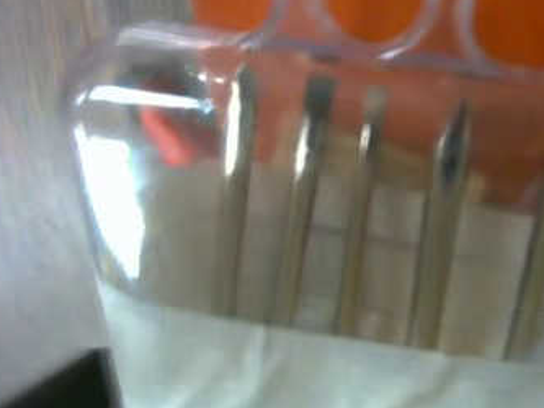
Prompt: What is the distance between the camera and pixel (82, 46)? Round it.
Response: ~14 centimeters

Prompt: Taking pixel (254, 7) as the reference, how far behind it is pixel (2, 368) in depth? Round it.
Response: ~9 centimeters

Prompt: Depth to pixel (59, 224), please. Round it.
Response: ~16 centimeters

Prompt: closer one? pixel (325, 31) / pixel (298, 387)
Response: pixel (298, 387)

Prompt: Report the depth value at pixel (56, 155). Round it.
Response: ~15 centimeters

